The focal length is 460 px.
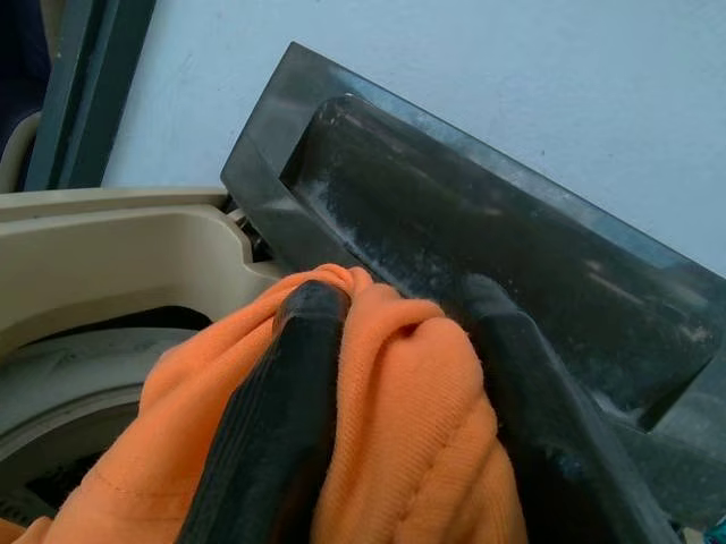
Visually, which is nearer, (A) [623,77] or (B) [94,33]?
(A) [623,77]

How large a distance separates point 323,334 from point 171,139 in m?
0.640

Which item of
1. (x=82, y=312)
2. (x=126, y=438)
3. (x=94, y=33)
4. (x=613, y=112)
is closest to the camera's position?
(x=126, y=438)

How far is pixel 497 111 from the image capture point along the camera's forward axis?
0.471 metres

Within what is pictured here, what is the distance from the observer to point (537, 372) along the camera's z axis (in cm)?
6.3

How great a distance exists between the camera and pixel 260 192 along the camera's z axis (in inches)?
14.49

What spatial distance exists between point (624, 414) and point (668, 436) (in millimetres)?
24

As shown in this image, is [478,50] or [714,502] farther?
[478,50]

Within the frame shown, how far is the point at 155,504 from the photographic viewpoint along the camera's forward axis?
0.078 metres

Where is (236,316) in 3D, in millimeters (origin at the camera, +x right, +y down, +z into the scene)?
(-28, 11, 102)

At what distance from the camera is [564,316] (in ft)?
0.967

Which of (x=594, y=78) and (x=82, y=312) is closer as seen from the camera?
(x=82, y=312)

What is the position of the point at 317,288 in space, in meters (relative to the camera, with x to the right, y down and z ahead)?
(-0.008, 0.004, 0.087)

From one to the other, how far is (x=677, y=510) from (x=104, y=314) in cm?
41.1

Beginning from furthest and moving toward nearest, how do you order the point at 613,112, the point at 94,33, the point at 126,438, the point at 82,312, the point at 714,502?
the point at 94,33 > the point at 613,112 > the point at 82,312 > the point at 714,502 > the point at 126,438

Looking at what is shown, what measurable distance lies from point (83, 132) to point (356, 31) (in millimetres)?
427

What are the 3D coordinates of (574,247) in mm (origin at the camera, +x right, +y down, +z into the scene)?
(136, -12, 290)

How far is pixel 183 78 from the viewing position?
612 mm

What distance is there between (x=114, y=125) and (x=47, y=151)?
97mm

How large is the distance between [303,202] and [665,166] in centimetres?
32.6

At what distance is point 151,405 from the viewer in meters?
0.088

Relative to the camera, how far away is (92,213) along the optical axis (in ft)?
1.018

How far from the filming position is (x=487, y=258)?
31.6 centimetres
